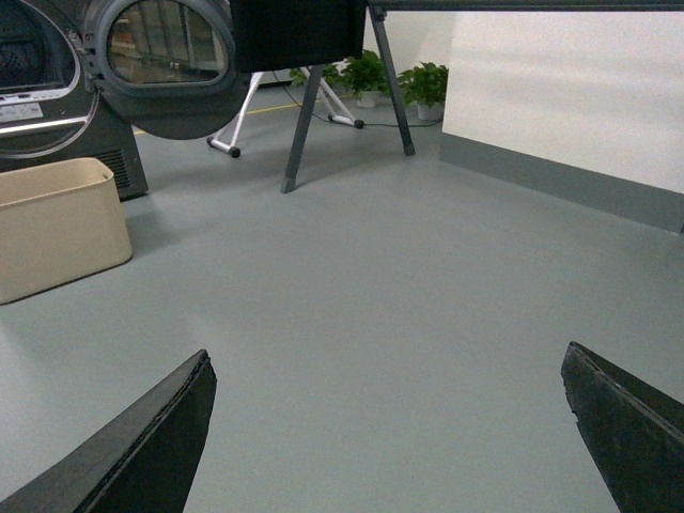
[INFO] the point at (100, 48) range from camera: 123.8 centimeters.
[INFO] the point at (592, 399) vs the point at (110, 65) farther: The point at (110, 65).
[INFO] farther one between the point at (207, 360) and the point at (77, 50): The point at (77, 50).
[INFO] lens-to-point at (624, 475) distance: 8.1 centimeters.
[INFO] the point at (637, 404) depth (from camera): 7.6 centimeters.
